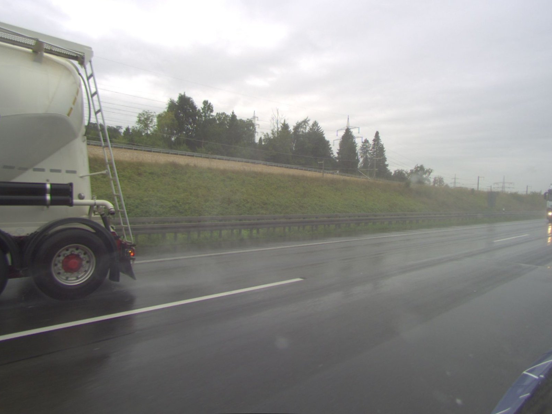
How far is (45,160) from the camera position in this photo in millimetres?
4932

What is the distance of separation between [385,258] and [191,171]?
1493 centimetres

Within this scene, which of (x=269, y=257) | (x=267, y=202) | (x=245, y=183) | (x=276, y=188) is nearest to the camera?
(x=269, y=257)

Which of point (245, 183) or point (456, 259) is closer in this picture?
point (456, 259)

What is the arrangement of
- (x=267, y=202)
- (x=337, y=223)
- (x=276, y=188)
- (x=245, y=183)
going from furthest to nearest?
(x=276, y=188) > (x=245, y=183) > (x=267, y=202) > (x=337, y=223)

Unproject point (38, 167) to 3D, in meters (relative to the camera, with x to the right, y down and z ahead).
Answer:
(-3.52, -0.57, 4.91)

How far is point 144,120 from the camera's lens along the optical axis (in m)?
6.03

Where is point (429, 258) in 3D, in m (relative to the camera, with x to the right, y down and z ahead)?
(4.11, 1.34, 9.42)

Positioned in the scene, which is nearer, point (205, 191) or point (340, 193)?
point (205, 191)

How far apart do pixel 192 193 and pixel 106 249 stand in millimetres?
12979

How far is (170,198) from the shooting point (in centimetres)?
1650

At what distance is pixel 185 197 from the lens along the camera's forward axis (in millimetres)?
17379

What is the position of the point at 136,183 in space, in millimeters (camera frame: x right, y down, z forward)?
(-7101, -1166, 17087)

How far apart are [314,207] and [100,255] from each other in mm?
18429

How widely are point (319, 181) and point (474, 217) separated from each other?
1665cm

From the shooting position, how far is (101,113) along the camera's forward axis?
17.4 feet

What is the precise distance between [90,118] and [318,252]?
22.6ft

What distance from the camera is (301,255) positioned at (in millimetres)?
9494

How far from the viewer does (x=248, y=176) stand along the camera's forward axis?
78.5 ft

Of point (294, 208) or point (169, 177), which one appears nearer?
point (169, 177)

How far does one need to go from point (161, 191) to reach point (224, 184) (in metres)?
5.06

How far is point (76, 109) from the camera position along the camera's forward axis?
197 inches

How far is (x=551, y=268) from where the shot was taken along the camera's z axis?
786cm
